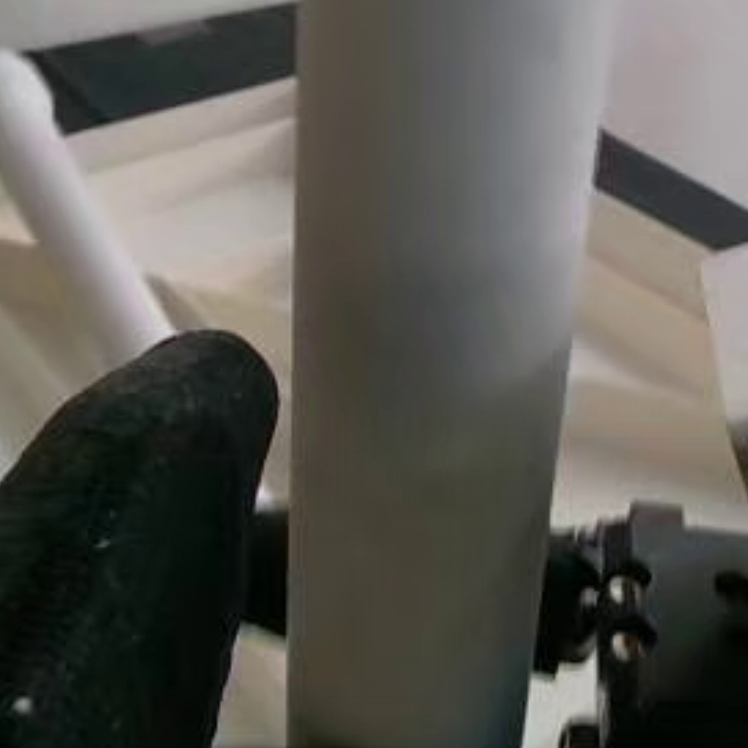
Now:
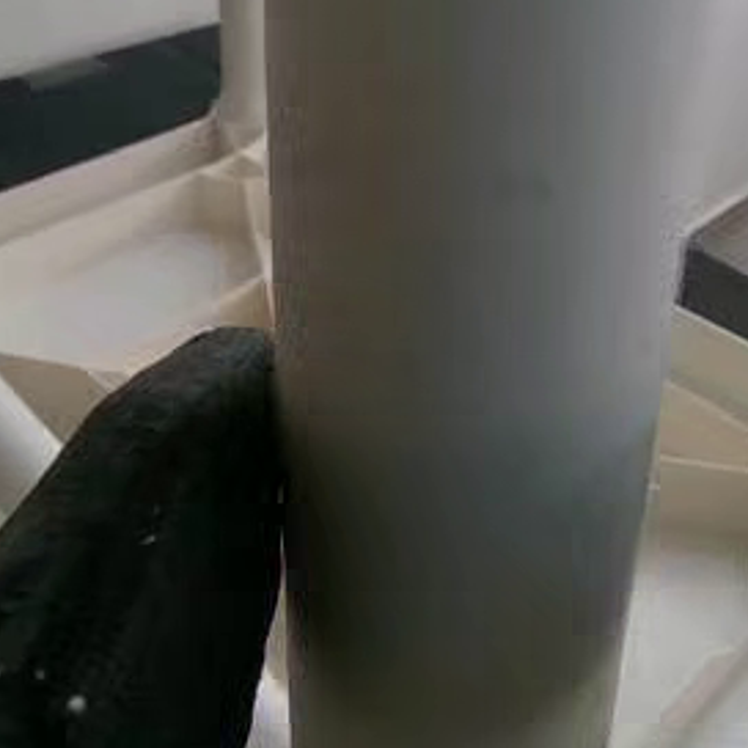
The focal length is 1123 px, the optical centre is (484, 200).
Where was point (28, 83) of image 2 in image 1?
[142, 39]
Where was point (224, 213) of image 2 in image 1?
hidden
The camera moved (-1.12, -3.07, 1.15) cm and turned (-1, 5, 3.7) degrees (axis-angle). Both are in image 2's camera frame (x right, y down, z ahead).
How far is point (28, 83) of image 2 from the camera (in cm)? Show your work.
In image 1: (142, 39)
Lens distortion: small
With the camera's turn undone = (142, 39) rotated by (1, -5, -3.7) degrees = (20, 40)
Shift in y = 40 - 83 = -43 px
Pixels from centre = 40 - 200 = -160 px
Depth = (focal length * move down - pixels from centre * move ahead) / shift = (1123 * (-3.07) - (-160) * 1.15) / (-43) = (-3447.61 - (-184)) / (-43) = -3263.61 / (-43) = 75.9 cm
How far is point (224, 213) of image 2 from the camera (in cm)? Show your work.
In image 1: hidden, so can't triangulate
Depth by eye: about 56.8 cm
